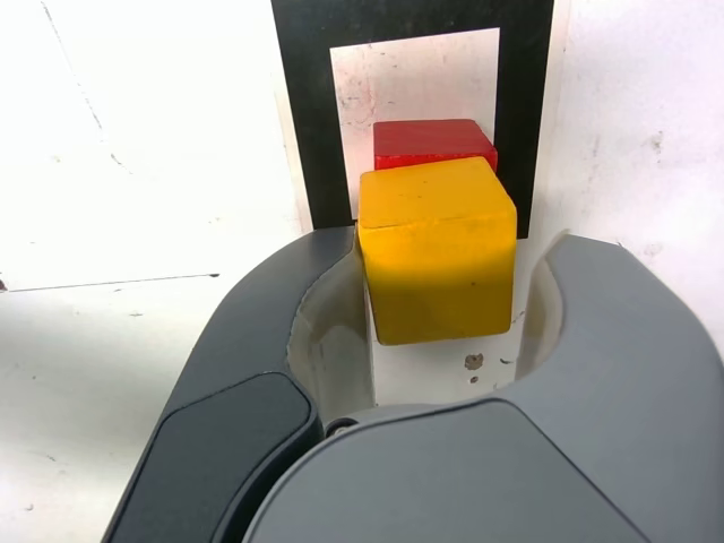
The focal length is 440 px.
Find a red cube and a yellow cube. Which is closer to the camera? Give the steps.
Red cube: pixel (403, 141), depth ≈ 15.3 cm
Yellow cube: pixel (436, 223), depth ≈ 10.9 cm
Compare the depths: 10.9 < 15.3
Closer to the camera: yellow cube
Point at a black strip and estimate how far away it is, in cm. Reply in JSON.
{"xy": [312, 27], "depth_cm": 15.6}
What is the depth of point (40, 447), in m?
0.29
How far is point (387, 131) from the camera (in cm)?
16.4
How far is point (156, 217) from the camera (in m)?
0.20
